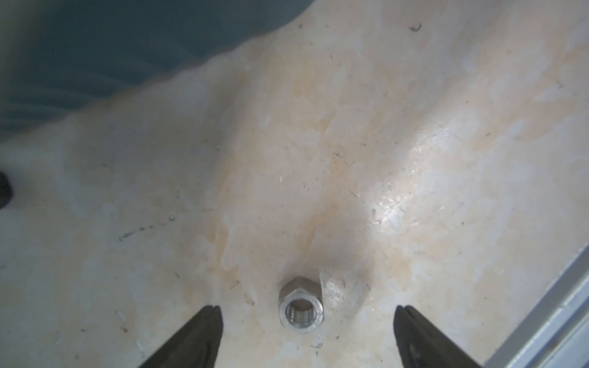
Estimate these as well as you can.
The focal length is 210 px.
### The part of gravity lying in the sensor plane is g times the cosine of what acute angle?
81°

